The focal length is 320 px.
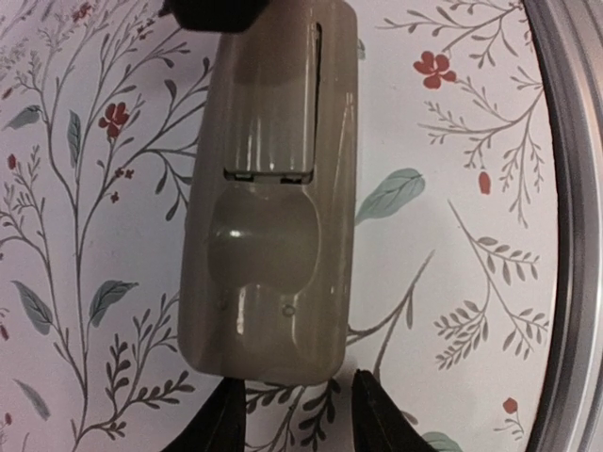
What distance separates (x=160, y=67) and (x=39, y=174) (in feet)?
0.240

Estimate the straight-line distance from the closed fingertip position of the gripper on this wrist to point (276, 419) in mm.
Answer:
18

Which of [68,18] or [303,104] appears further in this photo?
[68,18]

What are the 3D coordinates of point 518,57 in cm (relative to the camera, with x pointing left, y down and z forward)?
(-10.2, -7.6, 11.2)

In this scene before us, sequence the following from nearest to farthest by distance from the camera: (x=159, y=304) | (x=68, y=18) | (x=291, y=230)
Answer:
1. (x=291, y=230)
2. (x=159, y=304)
3. (x=68, y=18)

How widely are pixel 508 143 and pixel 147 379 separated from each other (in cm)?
16.3

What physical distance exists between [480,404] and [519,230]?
0.067 meters

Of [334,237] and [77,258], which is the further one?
[77,258]

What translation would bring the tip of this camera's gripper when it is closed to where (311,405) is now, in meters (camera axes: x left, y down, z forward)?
(-0.004, 0.010, 0.002)

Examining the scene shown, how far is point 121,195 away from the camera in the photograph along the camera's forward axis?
0.354 feet

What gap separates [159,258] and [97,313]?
35 millimetres

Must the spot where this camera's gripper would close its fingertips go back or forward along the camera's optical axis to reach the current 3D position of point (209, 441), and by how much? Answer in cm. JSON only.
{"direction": "back", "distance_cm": 3.7}

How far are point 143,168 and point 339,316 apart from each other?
0.086 meters

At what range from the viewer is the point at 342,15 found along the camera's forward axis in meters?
0.097

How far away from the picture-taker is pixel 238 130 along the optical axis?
0.084 meters

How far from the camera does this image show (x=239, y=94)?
86 mm

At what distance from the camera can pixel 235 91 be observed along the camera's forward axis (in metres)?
0.086

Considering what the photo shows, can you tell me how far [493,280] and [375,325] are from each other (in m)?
0.046

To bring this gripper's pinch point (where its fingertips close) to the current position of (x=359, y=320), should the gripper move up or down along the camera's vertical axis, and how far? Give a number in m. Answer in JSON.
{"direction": "up", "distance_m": 0.020}

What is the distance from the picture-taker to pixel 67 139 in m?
0.112

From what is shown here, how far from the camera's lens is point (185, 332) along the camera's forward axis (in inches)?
3.27

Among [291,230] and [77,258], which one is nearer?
[291,230]

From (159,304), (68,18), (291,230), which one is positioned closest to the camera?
(291,230)

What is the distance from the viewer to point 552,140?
0.106 meters

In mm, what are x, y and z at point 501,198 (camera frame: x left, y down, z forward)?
(-75, -9, 103)

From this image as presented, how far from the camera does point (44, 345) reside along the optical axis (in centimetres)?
10.1

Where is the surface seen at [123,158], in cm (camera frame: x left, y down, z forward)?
(6.7, -2.4, 11.0)
